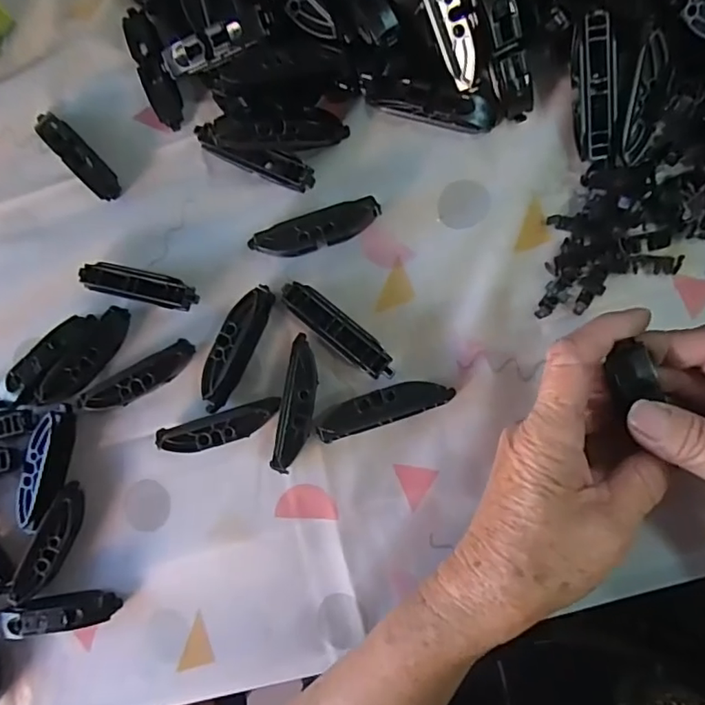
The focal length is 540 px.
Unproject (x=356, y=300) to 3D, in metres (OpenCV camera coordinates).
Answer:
(0.002, -0.032, 0.333)

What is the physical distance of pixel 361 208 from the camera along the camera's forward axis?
12.73 inches

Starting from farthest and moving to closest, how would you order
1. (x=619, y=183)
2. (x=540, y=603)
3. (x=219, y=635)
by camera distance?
(x=219, y=635), (x=619, y=183), (x=540, y=603)

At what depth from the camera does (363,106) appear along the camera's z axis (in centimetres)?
34.1

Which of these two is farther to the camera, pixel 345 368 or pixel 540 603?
pixel 345 368

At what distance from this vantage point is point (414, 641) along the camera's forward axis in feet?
0.775

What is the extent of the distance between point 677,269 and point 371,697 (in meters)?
0.272

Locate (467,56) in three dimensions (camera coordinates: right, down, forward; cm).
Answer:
(6.4, -16.4, 30.1)

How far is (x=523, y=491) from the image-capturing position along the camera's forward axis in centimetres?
23.1

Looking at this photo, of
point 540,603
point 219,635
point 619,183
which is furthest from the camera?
point 219,635

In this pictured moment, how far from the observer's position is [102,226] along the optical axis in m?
0.358

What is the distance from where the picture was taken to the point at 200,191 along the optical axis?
0.354 m

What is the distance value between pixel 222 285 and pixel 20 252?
146mm

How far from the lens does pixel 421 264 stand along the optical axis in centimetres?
32.9

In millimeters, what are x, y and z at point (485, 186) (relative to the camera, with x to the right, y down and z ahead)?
(80, -100, 326)

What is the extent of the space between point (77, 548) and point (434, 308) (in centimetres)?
27.7

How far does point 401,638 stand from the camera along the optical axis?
241 mm

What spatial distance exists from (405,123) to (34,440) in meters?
0.305

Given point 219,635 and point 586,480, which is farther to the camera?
point 219,635

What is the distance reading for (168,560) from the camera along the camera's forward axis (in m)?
0.341

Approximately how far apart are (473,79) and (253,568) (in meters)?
0.317

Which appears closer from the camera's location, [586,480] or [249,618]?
[586,480]

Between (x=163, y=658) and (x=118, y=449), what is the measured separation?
0.133 m
